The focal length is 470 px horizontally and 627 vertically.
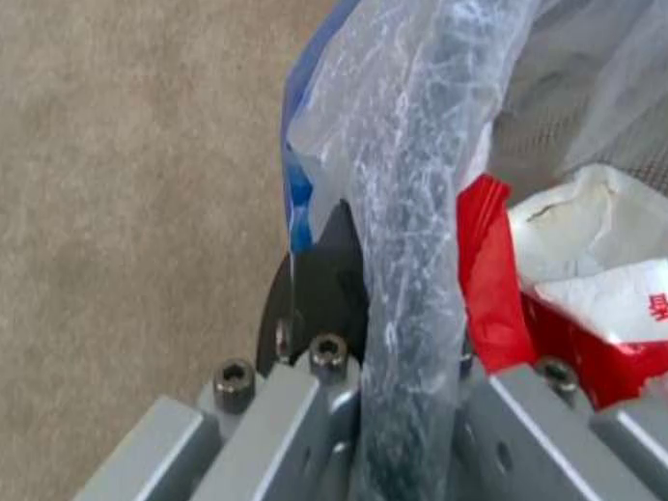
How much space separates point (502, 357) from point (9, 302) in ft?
1.661

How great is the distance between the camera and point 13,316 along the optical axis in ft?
1.492

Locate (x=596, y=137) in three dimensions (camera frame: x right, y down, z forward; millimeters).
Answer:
(107, -35, 195)

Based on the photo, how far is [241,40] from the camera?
0.565 meters

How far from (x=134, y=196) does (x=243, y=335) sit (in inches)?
6.82

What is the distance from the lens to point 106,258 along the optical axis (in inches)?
18.68

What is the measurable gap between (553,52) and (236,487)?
0.157 meters

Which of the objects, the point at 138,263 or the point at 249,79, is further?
the point at 249,79

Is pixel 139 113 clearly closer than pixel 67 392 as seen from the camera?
No

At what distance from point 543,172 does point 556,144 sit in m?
0.014

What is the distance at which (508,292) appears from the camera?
0.113m

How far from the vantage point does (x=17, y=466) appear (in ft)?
1.341

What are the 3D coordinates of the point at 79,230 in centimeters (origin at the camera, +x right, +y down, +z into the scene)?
(-26.9, -1.6, 48.4)

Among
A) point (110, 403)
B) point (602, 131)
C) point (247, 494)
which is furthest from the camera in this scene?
point (110, 403)

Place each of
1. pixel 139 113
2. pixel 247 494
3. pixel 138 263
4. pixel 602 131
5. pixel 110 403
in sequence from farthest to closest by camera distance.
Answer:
pixel 139 113 > pixel 138 263 > pixel 110 403 > pixel 602 131 > pixel 247 494

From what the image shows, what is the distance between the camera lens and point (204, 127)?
525 mm

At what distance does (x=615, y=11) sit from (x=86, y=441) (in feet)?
1.480

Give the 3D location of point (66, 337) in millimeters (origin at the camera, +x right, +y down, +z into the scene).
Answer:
(-261, 64, 447)

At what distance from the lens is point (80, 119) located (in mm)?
531

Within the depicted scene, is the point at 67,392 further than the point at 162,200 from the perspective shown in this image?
No

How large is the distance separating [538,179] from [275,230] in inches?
12.13

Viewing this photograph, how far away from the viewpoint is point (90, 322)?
1.484ft

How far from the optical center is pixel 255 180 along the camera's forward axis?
50.3cm
